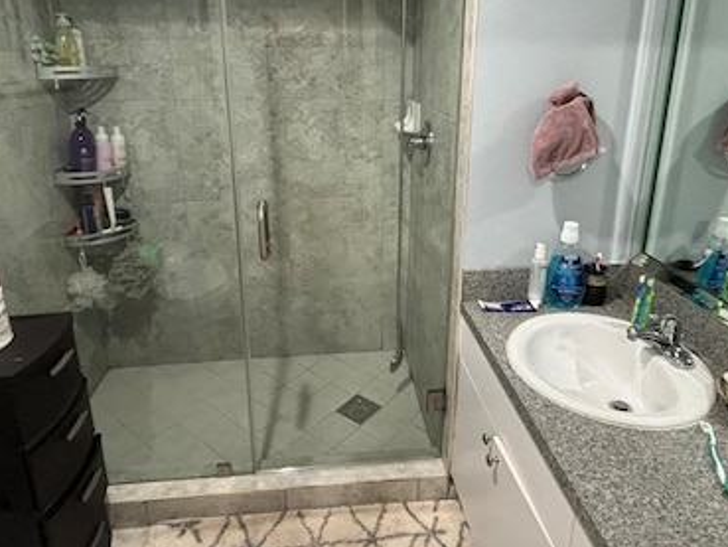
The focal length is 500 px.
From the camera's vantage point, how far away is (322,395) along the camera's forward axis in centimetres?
235

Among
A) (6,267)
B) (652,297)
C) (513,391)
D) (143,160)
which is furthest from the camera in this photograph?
(143,160)

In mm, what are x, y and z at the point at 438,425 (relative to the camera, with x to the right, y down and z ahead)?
(282, 545, 1945)

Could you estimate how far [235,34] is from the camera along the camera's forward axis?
1976 millimetres

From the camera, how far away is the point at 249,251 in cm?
228

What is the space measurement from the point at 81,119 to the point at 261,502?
5.39 feet

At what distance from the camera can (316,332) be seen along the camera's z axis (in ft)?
8.50

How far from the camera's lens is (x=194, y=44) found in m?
1.95

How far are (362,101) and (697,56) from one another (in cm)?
131

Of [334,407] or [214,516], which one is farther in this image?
[334,407]

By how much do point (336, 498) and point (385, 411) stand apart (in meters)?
0.45

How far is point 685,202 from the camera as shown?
1.37 metres

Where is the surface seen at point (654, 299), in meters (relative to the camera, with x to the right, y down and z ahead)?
(0.83, 0.06, 1.43)

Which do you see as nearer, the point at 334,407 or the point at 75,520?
the point at 75,520

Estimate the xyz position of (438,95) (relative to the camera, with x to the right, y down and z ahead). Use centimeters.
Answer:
(27, -65, 172)

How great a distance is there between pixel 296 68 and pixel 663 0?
1.41 metres

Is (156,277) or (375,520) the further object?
(156,277)

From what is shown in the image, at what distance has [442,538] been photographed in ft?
5.85

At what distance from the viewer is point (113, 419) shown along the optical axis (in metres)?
2.16

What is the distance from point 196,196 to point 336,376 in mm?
1069

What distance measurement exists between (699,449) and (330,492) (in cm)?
125

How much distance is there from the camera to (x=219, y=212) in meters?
2.24

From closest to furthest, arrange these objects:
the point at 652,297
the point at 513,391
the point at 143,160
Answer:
the point at 513,391, the point at 652,297, the point at 143,160
